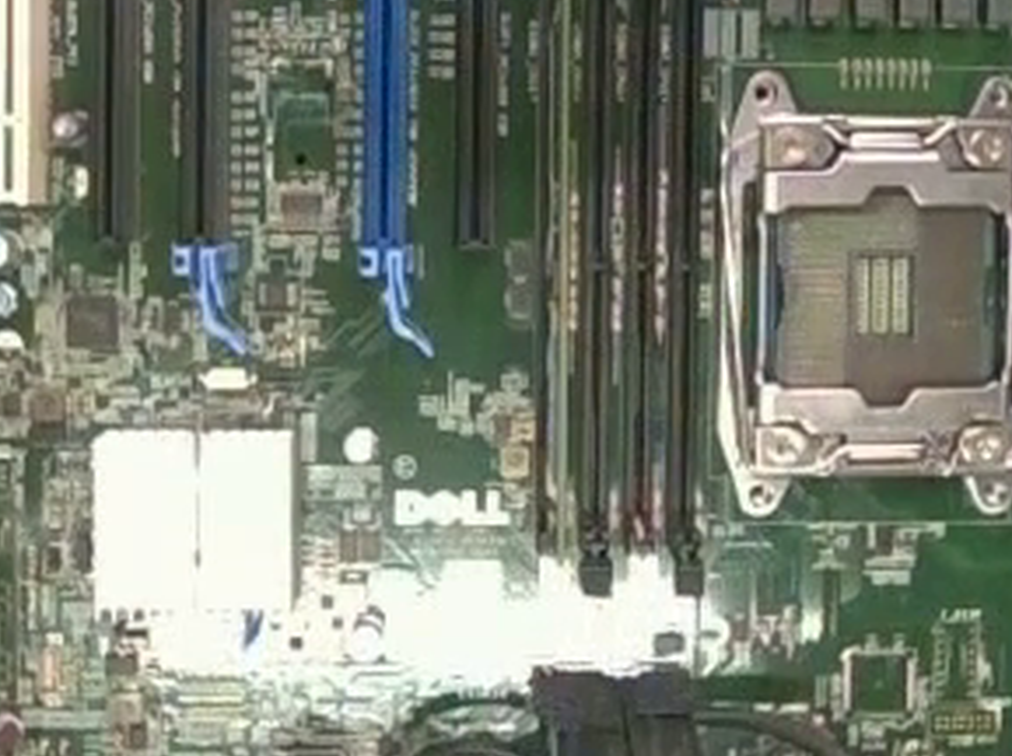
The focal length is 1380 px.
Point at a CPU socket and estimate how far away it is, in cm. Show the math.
Location: (884, 320)
Edge pixels: (887, 117), (887, 474)
Apparent size = 474 - 117 = 357 px
Real size ≈ 8.4 cm
Distance from the camera = focal length · real size / apparent size = 1380 · 8.4 / 357 = 32.5 cm
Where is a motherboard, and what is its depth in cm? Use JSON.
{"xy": [590, 169], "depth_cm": 32.2}
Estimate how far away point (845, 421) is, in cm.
32.2
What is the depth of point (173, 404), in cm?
31.9
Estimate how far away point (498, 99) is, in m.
0.322
